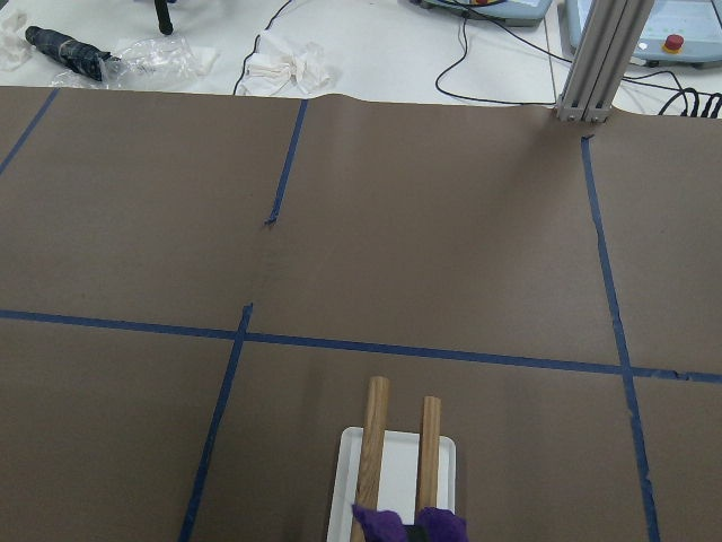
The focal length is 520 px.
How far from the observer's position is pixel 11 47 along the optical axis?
1058 millimetres

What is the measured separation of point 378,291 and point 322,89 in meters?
0.52

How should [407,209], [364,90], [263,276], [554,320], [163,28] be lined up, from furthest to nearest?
[163,28] → [364,90] → [407,209] → [263,276] → [554,320]

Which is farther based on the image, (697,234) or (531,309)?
(697,234)

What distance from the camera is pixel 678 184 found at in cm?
66.7

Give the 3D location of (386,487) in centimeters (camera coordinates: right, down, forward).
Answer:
(2.2, 19.3, 47.5)

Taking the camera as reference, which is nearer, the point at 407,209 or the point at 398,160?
the point at 407,209

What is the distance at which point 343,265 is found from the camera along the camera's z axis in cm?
61.6

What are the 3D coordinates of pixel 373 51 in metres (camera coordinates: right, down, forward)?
(0.024, -0.435, 1.027)

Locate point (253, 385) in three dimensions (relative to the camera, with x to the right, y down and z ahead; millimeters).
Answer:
(-111, 114, 536)

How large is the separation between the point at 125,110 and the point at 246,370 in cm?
48.9

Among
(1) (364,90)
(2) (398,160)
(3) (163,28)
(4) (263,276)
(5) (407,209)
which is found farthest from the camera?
(3) (163,28)

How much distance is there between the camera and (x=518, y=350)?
1.792 feet

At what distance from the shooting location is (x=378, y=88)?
961mm

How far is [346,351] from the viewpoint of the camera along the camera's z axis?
554mm

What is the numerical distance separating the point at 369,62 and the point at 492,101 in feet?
0.82

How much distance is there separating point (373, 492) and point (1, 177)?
68.6cm

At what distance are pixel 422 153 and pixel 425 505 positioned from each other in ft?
1.58

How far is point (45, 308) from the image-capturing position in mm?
599

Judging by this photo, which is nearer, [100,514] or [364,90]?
[100,514]

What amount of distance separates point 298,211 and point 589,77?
41.4 centimetres

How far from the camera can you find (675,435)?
19.34 inches

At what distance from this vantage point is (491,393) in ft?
1.71
